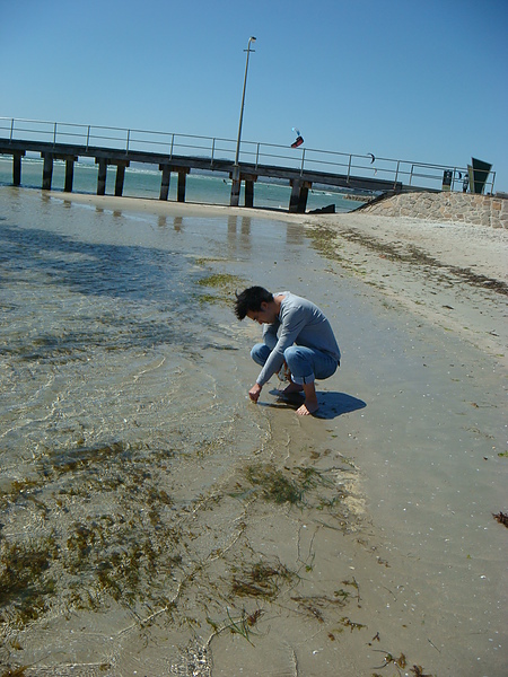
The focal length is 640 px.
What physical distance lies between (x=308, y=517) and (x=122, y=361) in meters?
3.01

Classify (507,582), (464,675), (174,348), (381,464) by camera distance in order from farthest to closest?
1. (174,348)
2. (381,464)
3. (507,582)
4. (464,675)

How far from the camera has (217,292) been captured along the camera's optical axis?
9781mm

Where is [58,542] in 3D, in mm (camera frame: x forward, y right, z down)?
(3305, -1004, 1044)

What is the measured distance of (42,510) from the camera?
3.58 metres

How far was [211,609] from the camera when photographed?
115 inches

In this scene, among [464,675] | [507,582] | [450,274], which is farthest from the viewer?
[450,274]

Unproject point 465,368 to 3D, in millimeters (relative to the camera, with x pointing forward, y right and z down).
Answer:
(6914, 2269, 321)

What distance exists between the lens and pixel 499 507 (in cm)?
409

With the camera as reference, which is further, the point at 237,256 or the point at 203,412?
the point at 237,256

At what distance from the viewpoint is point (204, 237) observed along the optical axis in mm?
17344

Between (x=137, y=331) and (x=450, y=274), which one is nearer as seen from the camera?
(x=137, y=331)

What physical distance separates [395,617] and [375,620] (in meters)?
0.10

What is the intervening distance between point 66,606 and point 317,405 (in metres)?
2.99

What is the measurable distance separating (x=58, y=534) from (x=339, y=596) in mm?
1476

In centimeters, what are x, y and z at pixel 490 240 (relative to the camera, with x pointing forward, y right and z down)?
(1855, 680, -281)

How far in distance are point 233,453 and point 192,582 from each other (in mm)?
1530

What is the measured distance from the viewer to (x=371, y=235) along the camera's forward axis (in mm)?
19984

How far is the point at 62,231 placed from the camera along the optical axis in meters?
15.2

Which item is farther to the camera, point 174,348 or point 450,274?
point 450,274

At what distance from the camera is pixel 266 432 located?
16.4 ft

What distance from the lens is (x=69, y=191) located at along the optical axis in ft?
106

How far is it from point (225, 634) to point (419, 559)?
48.4 inches
